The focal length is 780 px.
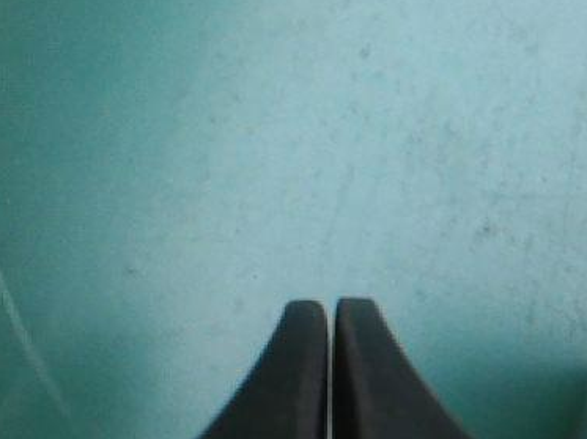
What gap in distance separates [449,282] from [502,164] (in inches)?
2.19

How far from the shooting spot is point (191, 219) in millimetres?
265

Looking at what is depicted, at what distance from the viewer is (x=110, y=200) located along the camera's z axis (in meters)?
0.258

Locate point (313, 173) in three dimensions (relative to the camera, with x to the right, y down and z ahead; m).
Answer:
(0.007, -0.017, 0.283)

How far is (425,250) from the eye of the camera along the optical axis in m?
0.292

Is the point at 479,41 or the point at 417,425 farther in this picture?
the point at 479,41

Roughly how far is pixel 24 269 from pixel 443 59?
0.177 meters

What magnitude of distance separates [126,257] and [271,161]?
6.1 cm

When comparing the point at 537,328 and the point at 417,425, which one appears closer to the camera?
the point at 417,425

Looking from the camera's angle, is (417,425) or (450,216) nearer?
(417,425)

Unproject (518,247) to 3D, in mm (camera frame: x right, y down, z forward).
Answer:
(89, 11, 306)

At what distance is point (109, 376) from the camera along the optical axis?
24.9 centimetres

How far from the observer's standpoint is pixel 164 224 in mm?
262

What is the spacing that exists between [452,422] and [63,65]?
213mm

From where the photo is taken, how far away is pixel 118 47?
0.268 meters

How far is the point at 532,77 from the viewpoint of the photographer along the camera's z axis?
32.4 cm

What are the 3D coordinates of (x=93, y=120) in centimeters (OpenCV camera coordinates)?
(-6.6, -3.3, 26.1)

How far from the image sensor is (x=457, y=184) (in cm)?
30.2

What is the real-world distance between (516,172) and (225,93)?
0.404ft

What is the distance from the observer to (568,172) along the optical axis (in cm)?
32.1

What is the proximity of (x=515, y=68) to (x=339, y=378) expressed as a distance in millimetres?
253
